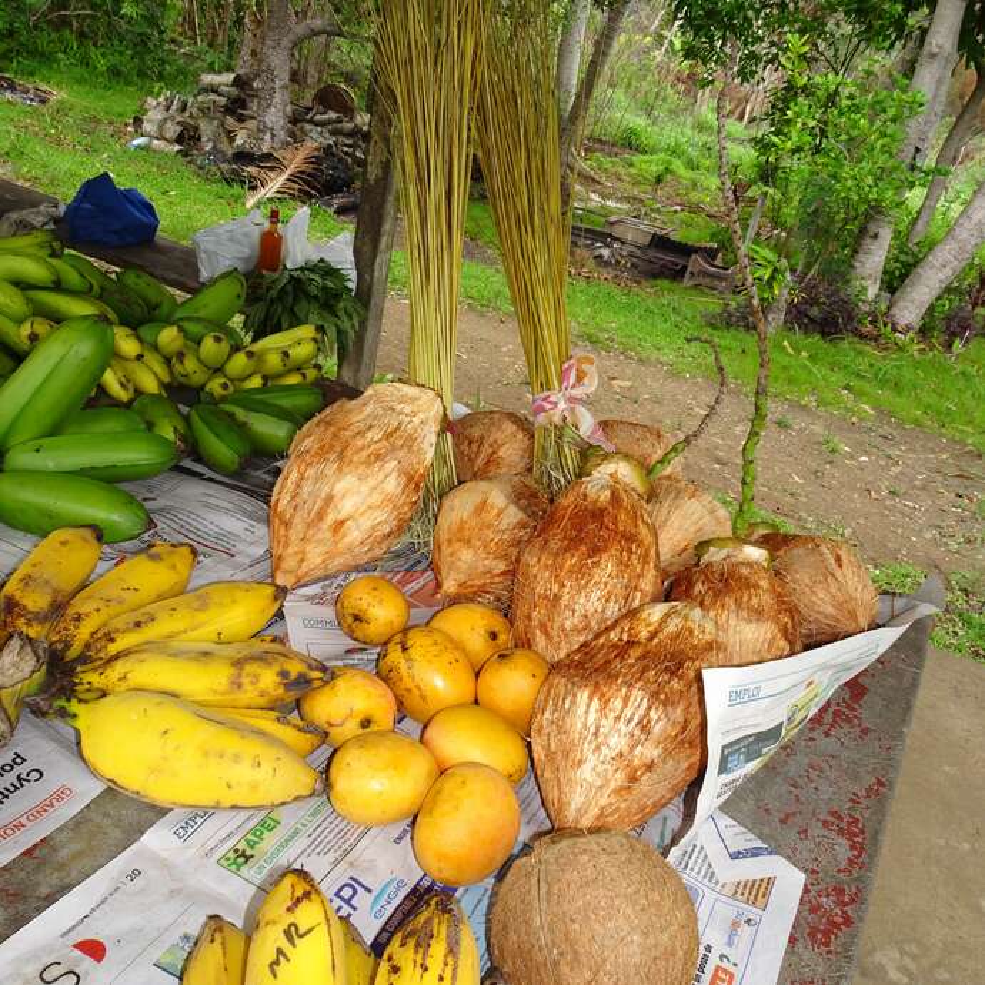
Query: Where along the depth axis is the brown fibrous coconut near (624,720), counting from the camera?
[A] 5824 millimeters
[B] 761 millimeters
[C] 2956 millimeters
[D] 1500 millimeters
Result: B
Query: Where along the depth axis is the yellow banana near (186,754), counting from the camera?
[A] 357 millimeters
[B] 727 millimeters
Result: B
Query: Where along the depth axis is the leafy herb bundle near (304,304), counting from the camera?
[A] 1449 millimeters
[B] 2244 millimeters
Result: A
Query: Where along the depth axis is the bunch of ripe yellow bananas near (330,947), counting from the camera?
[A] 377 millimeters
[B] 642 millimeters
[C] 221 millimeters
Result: B
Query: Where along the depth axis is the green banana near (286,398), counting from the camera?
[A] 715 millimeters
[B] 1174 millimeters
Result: B
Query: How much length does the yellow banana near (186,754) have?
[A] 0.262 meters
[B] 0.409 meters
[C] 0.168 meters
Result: C
